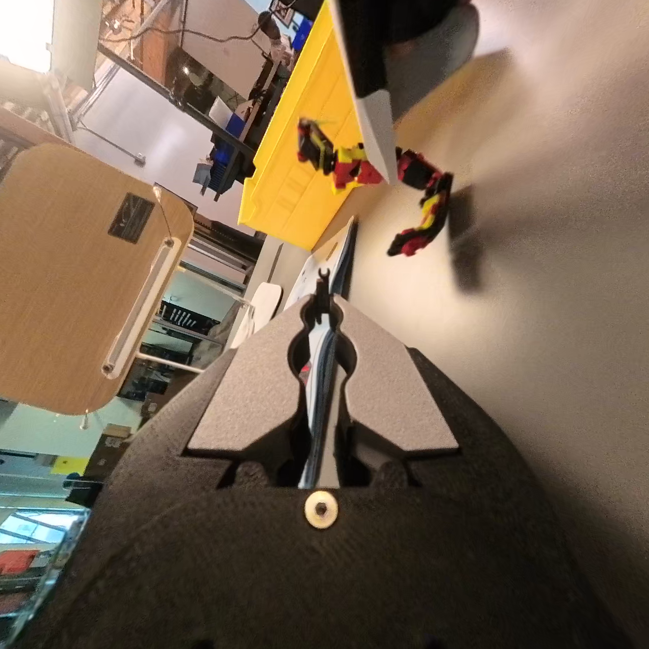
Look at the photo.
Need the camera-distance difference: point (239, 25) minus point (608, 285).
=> 444.0 cm
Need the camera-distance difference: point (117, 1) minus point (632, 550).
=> 337.4 cm
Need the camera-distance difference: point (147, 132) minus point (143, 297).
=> 396.9 cm
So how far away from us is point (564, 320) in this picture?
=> 10.9 cm
